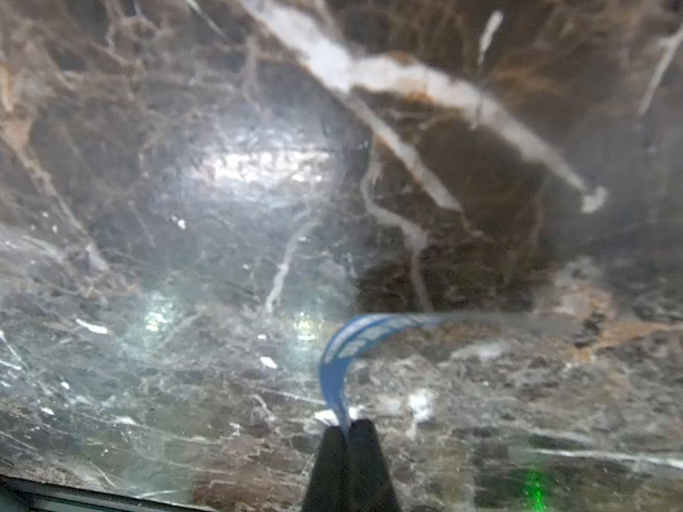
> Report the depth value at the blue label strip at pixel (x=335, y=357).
Roughly 11.3 cm from the viewpoint.
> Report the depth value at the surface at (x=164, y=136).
Roughly 7.7 cm from the viewpoint.
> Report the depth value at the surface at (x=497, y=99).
Roughly 6.0 cm from the viewpoint.
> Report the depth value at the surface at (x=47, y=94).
Roughly 7.6 cm from the viewpoint.
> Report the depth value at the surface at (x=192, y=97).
Roughly 7.0 cm from the viewpoint.
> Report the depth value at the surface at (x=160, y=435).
Roughly 17.2 cm from the viewpoint.
